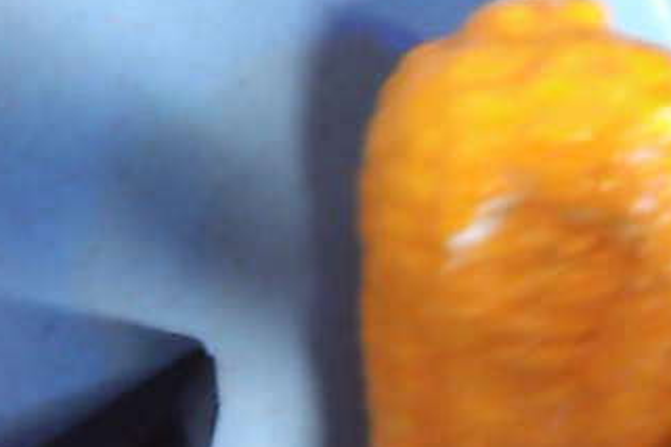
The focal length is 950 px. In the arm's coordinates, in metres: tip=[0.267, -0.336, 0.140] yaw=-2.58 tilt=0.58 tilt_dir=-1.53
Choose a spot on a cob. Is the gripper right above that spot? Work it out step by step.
Cob: at (546, 309)
Spot straight below the gripper: (480, 370)
Gap right in the image ≈ 0.003 m
Gap up in the image ≈ 0.009 m
Image right, in the arm's axes = (cos(yaw), sin(yaw)) = (cos(-2.58), sin(-2.58)) = (-0.846, -0.533)
Image up, in the arm's axes = (-sin(yaw), cos(yaw)) = (0.533, -0.846)
Move = gap right · image right + gap up · image up = 0.003 · (-0.846, -0.533) + 0.009 · (0.533, -0.846) = (0.002, -0.009) m
Target = tip + move = (0.267, -0.336) + (0.002, -0.009) = (0.269, -0.345) m
Length of the move = √(0.002² + (-0.009)²) = 0.009 m
Lined up (within 0.02 m)? 0.009 < 0.02, so yes
